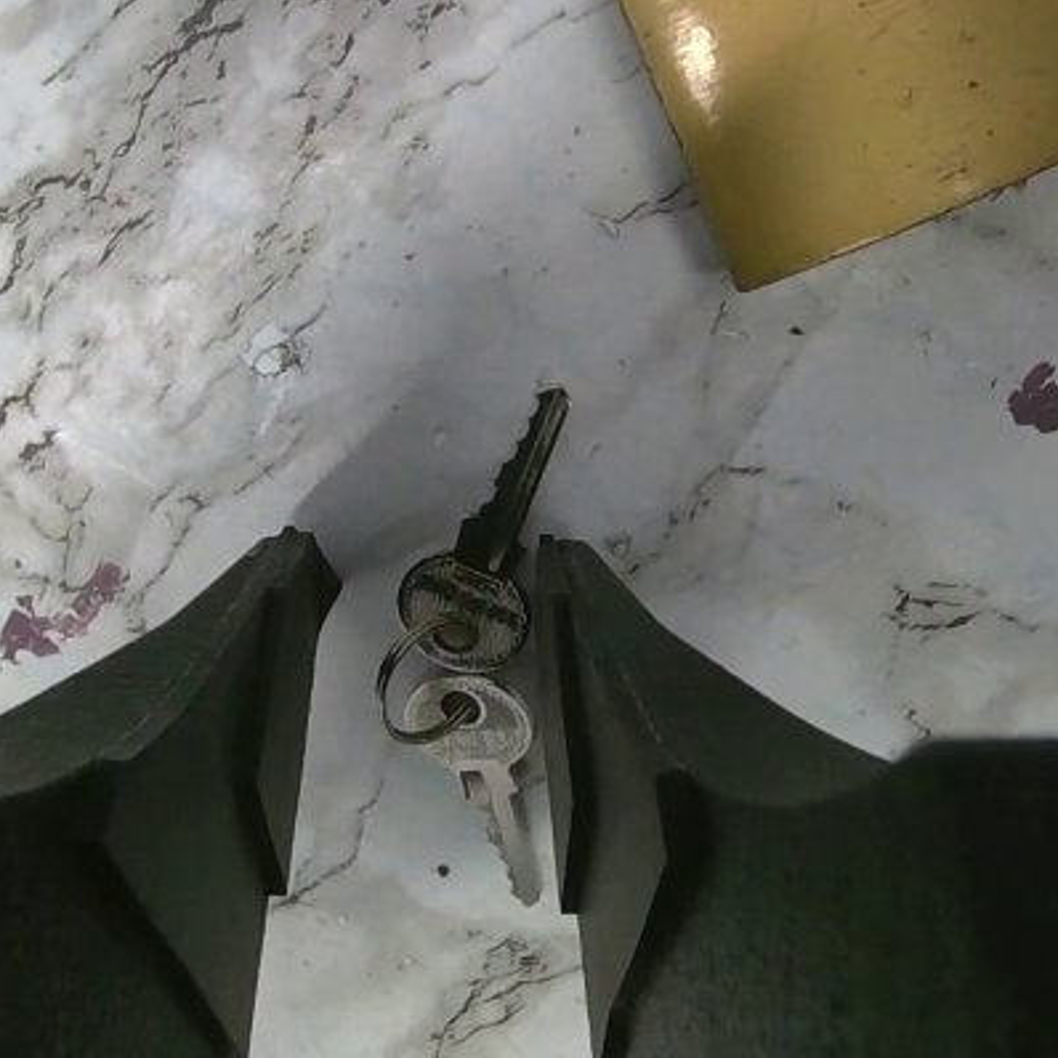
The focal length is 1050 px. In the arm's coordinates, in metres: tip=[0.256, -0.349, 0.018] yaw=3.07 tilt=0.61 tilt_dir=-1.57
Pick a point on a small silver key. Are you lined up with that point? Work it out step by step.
Small silver key: at (493, 740)
Where the gripper would land if lowered straight down: (428, 559)
Gap right in the picture ≈ 0.010 m
Gap up in the picture ≈ -0.028 m
Picture right, in the arm's axes = (cos(yaw), sin(yaw)) = (cos(3.07), sin(3.07)) = (-0.997, 0.072)
Picture up, in the arm's axes = (-sin(yaw), cos(yaw)) = (-0.072, -0.997)
Move = gap right × picture right + gap up × picture up = 0.010 × (-0.997, 0.072) + (-0.028) × (-0.072, -0.997) = (-0.008, 0.029) m
Goal = tip + move = (0.256, -0.349) + (-0.008, 0.029) = (0.248, -0.320) m
Distance to move = √((-0.008)² + 0.029²) = 0.030 m
Lined up (within 0.02 m)? 0.030 ≥ 0.02, so no
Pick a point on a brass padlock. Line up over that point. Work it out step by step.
Brass padlock: at (918, 1)
Where the gripper would land if lowered straight down: (428, 559)
Gap right in the picture ≈ 0.056 m
Gap up in the picture ≈ 0.073 m
Picture right, in the arm's axes = (cos(yaw), sin(yaw)) = (cos(3.07), sin(3.07)) = (-0.997, 0.072)
Picture up, in the arm's axes = (-sin(yaw), cos(yaw)) = (-0.072, -0.997)
Move = gap right × picture right + gap up × picture up = 0.056 × (-0.997, 0.072) + 0.073 × (-0.072, -0.997) = (-0.061, -0.069) m
Goal = tip + move = (0.256, -0.349) + (-0.061, -0.069) = (0.195, -0.418) m
Distance to move = √((-0.061)² + (-0.069)²) = 0.092 m
Lined up before moving (within 0.02 m)? 0.092 ≥ 0.02, so no
